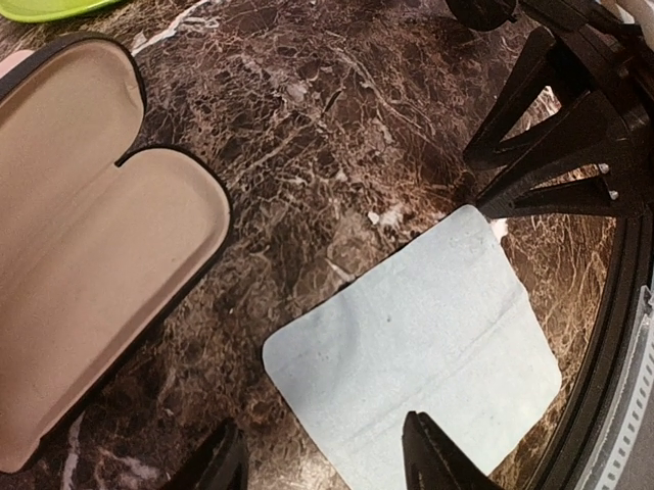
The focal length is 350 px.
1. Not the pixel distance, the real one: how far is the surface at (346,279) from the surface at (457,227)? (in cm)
Approximately 6.7 centimetres.
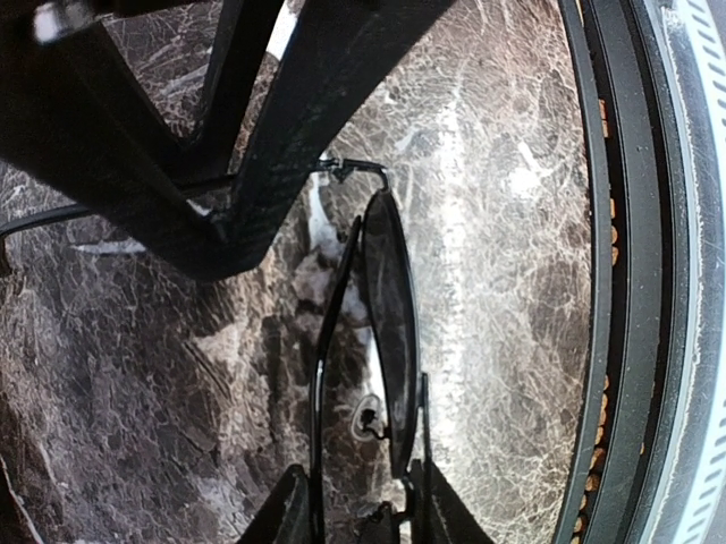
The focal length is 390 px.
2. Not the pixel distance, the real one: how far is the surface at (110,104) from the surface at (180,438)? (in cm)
Approximately 10.1 centimetres.
